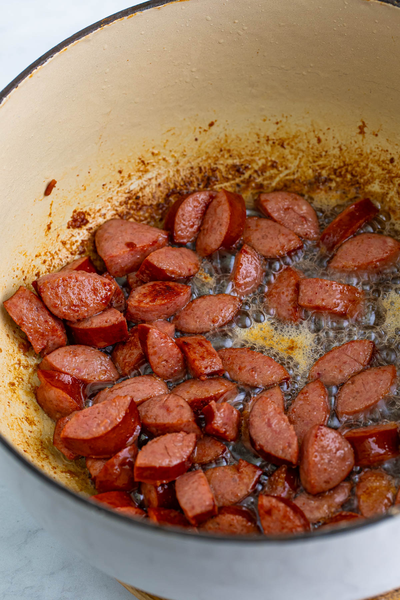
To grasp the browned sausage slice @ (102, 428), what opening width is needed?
2.5 cm
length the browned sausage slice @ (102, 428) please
3.8 cm
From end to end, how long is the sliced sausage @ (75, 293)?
3.9 cm
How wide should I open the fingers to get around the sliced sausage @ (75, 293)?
2.6 cm
